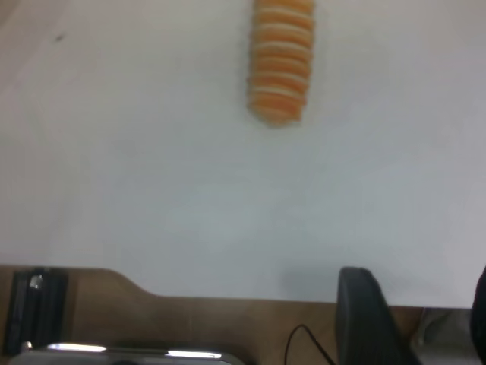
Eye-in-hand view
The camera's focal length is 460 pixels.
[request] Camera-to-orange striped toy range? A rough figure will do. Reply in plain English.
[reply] About 44 cm.
